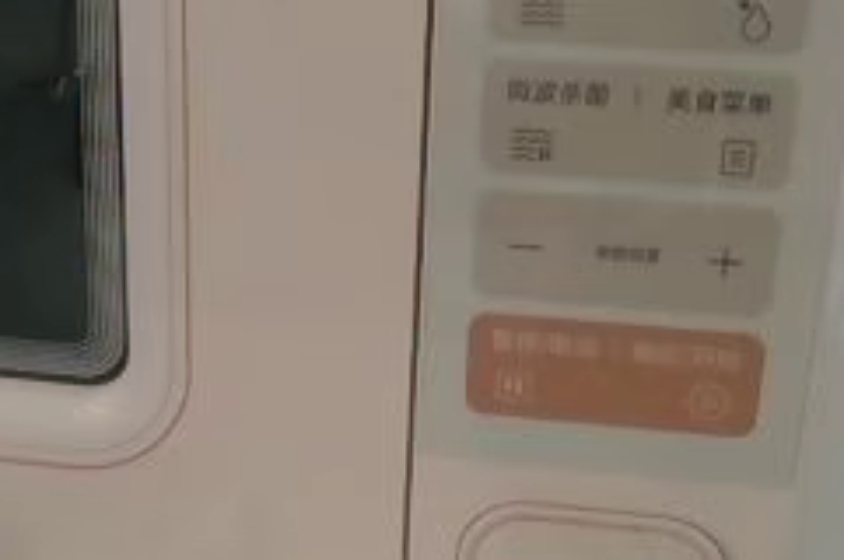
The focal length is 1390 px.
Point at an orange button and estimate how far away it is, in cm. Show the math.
Pixel: (534, 365)
Edges: (471, 362), (760, 388)
Size in pixels = sqrt((760 - 471)^2 + (388 - 362)^2) = 290 px
Real size: about 5.8 cm
Depth = focal length * real size / size in pixels = 1390 * 5.8 / 290 = 27.8 cm
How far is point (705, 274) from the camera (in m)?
0.27
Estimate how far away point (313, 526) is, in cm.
30.5
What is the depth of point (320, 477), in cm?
30.0
